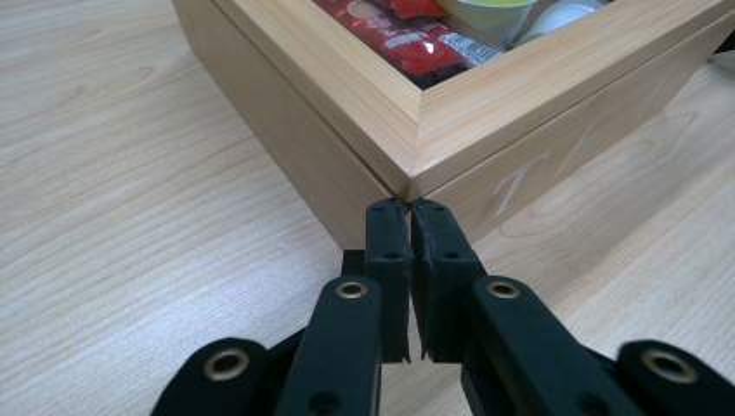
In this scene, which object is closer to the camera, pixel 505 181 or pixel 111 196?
pixel 505 181

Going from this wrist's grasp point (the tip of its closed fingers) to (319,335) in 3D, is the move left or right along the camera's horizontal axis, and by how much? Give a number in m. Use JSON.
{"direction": "left", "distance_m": 0.017}

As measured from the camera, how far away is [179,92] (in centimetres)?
23.9

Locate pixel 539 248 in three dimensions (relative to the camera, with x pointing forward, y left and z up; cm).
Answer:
(18.5, -8.5, -2.0)

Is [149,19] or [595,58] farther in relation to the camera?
[149,19]

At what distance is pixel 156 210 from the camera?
189 mm

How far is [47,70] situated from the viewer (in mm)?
246

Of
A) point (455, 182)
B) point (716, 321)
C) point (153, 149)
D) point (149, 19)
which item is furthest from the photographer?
point (149, 19)

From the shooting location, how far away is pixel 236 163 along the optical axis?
0.207m

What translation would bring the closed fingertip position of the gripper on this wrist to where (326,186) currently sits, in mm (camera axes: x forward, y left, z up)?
(40, 26, 16)

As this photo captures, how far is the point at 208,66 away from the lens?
240mm

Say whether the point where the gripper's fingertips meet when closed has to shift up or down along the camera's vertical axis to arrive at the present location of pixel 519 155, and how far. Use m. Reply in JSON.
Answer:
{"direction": "up", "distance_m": 0.026}

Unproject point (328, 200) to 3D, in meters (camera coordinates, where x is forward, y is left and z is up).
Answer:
(0.161, 0.017, 0.003)

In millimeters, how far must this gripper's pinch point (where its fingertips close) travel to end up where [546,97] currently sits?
62

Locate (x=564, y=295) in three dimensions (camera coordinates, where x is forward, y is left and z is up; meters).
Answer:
(0.171, -0.090, -0.040)

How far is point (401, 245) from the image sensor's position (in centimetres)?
7.9

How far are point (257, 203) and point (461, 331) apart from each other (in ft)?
0.463

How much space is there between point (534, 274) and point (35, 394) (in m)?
0.211

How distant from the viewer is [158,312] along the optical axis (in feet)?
0.527

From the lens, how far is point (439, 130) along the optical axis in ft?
0.349

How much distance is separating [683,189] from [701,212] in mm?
15

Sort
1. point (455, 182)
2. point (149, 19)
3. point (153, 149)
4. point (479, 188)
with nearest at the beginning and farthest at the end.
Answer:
point (455, 182), point (479, 188), point (153, 149), point (149, 19)

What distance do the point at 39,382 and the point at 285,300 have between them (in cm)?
9.7

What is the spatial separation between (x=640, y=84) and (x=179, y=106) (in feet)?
0.807

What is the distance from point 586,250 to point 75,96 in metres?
0.308

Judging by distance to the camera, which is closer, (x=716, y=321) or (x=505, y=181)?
(x=505, y=181)

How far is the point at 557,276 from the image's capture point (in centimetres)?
17.7
